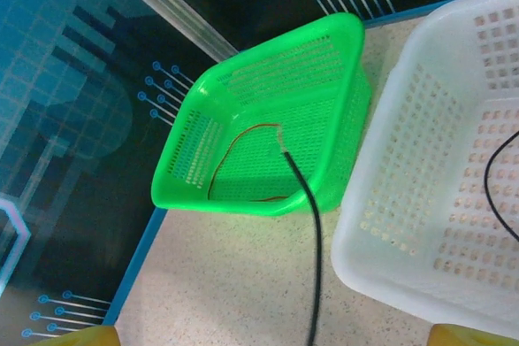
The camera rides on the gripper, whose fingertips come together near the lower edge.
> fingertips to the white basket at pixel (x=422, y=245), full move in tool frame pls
Right 14.5 cm, down 10.0 cm, forward 21.5 cm
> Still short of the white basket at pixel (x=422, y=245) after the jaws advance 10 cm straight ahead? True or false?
True
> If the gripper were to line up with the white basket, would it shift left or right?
Right
